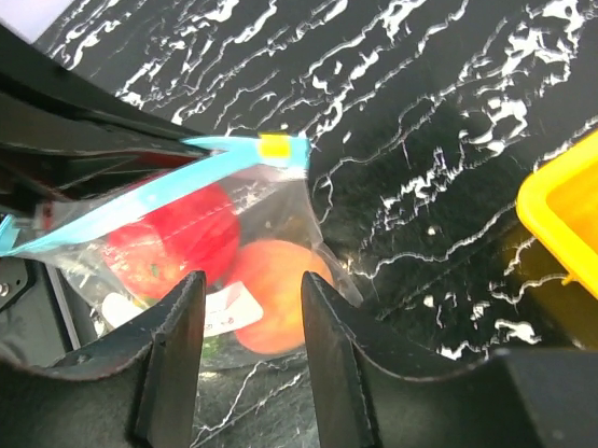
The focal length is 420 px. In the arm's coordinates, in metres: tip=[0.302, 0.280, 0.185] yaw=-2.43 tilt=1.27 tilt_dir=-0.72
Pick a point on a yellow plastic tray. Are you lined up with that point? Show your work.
Yellow plastic tray: pixel (558, 196)
Going straight down, the gripper lands at: (357, 332)
Offset right in the picture ≈ 0.125 m
Offset up in the picture ≈ 0.060 m
Picture right, in the arm's axes = (cos(yaw), sin(yaw)) = (cos(-2.43), sin(-2.43)) = (-0.757, -0.653)
Picture up, in the arm's axes = (-sin(yaw), cos(yaw)) = (0.653, -0.757)
Move = offset right × picture right + offset up × picture up = 0.125 × (-0.757, -0.653) + 0.060 × (0.653, -0.757) = (-0.055, -0.127) m
Goal = tip + move = (0.302, 0.280) + (-0.055, -0.127) = (0.247, 0.153) m
Length of the move = √((-0.055)² + (-0.127)²) = 0.138 m
Lined up (within 0.02 m)? 0.138 ≥ 0.02, so no
